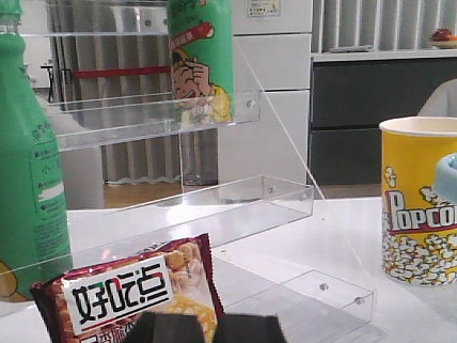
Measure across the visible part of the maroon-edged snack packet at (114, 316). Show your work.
Actual size ≈ 13.1 cm
Edges: (50, 336), (215, 287)
Apparent size = √((215 − 50)² + (336 − 287)²) = 172 px
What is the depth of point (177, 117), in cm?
50.5
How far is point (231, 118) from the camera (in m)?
0.54
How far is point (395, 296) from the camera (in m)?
0.57
